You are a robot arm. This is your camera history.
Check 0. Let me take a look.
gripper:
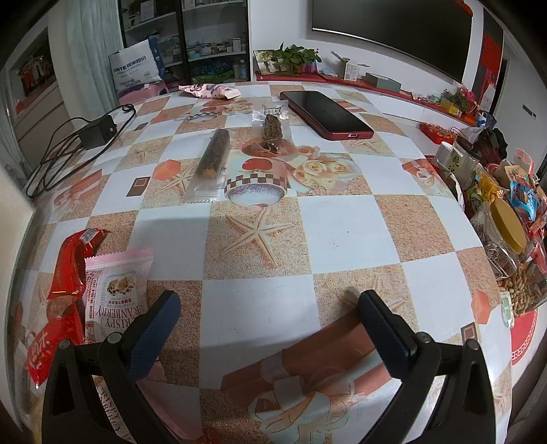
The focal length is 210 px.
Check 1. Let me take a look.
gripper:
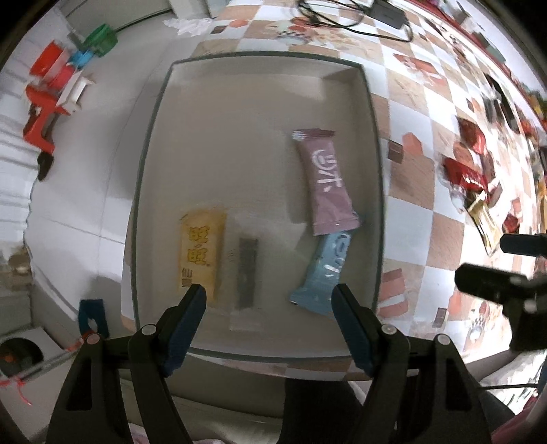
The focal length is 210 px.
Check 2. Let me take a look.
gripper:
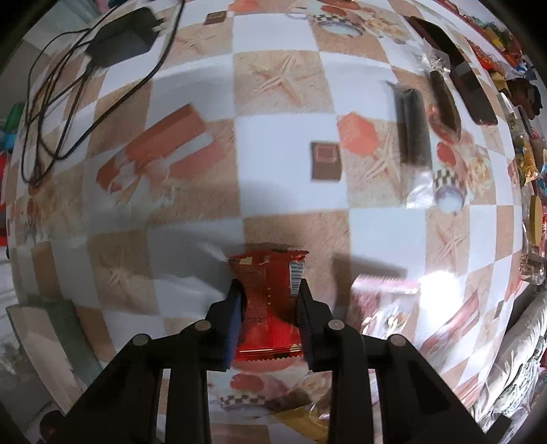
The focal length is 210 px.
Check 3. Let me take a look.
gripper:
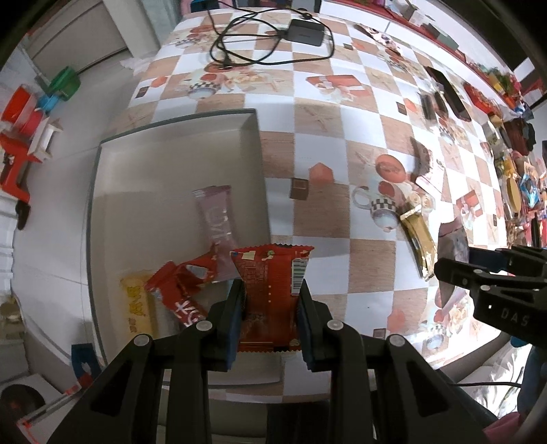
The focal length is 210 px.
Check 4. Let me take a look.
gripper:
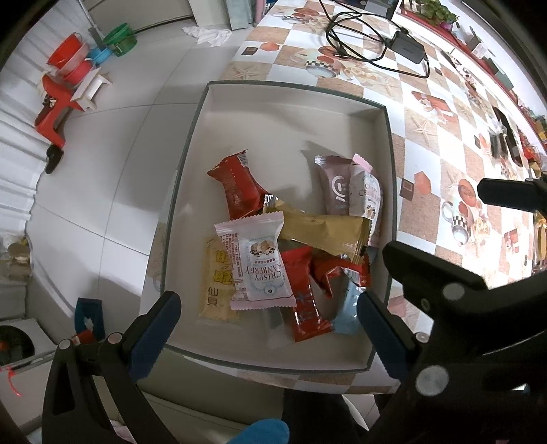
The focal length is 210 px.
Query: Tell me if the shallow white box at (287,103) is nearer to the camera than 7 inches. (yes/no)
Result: No
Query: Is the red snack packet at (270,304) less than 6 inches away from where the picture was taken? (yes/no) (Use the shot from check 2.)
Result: Yes
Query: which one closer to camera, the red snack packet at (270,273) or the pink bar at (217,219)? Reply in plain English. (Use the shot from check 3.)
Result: Pretty sure it's the red snack packet.
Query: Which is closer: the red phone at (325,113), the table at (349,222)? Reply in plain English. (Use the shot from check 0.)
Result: The closer one is the table.
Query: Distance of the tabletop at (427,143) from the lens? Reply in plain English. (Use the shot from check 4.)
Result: The depth is 8 inches.
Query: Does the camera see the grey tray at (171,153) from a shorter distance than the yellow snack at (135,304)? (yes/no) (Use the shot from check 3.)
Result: No
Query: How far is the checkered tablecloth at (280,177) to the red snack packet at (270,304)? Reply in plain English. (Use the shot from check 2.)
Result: roughly 3 inches
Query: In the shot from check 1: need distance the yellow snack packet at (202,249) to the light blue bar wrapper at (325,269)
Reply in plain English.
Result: Approximately 4 inches.
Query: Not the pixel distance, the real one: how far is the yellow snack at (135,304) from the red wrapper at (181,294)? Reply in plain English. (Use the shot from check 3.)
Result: Roughly 3 inches.
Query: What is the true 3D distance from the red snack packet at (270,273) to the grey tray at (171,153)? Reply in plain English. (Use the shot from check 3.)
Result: Roughly 8 inches.
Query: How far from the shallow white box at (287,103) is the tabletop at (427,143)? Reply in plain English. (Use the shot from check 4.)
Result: Around 8 inches, point to point.
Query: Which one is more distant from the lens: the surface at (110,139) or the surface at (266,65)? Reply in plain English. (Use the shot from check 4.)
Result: Farther: the surface at (110,139)
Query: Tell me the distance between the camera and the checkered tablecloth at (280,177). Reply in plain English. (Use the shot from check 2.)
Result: That's 5 inches.
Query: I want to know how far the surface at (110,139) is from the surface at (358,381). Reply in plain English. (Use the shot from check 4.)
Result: They're about 55 inches apart.
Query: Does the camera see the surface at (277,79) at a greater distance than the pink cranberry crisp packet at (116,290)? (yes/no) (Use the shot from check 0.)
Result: Yes
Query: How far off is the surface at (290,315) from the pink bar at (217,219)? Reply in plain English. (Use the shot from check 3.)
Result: Best guess: 5 inches.
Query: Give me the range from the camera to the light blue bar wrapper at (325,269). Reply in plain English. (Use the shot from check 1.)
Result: 7 inches from the camera.
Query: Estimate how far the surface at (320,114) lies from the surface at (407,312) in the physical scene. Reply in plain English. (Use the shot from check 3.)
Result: It's about 11 inches.
